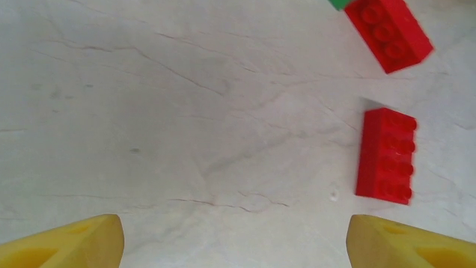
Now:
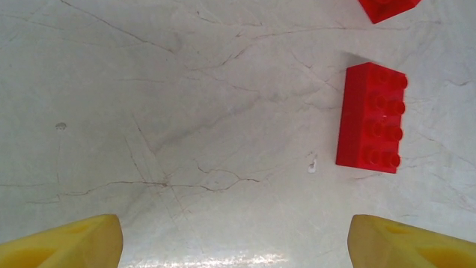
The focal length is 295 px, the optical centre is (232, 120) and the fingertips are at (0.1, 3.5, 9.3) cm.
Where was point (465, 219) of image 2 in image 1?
out of view
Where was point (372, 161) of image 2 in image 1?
[387, 193]
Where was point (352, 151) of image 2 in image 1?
[369, 183]
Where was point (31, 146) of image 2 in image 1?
[111, 166]
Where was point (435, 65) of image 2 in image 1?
[443, 110]
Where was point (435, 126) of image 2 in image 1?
[445, 165]
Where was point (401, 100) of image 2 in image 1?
[412, 140]
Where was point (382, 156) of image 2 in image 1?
[395, 188]
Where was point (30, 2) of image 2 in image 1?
[119, 55]
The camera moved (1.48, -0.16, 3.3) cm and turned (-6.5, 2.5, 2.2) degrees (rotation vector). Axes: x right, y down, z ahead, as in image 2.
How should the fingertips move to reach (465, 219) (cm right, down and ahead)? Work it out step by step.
In image 1: out of view, so can't triangulate
Estimated depth: about 22.9 cm
Right of the camera: about 18.3 cm
Down from the camera: about 7.8 cm
Offset = (right, down, depth) - fingertips = (18.3, 7.8, 22.9) - (0.1, 3.5, 9.3) = (18.2, 4.3, 13.6) cm
Is that point where the fingertips would close? no
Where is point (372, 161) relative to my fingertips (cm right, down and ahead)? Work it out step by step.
In image 1: (387, 193)
Lens distortion: small
Corrected for the turn = (387, 193) rotated by (6.5, -2.5, -2.2) degrees = (370, 152)
Disparity in y = 152 - 161 = -9 px, too small to triangulate
Estimated depth: about 16.9 cm
Right of the camera = (x - centre x) * depth / focal length = (372 - 232) * 16.9 / 295 = 8.0 cm
Down from the camera = (y - centre y) * depth / focal length = (161 - 120) * 16.9 / 295 = 2.3 cm
Offset = (right, down, depth) - fingertips = (8.0, 2.3, 16.9) - (0.1, 3.5, 9.3) = (7.9, -1.2, 7.6) cm
Is that point where the fingertips would close? no
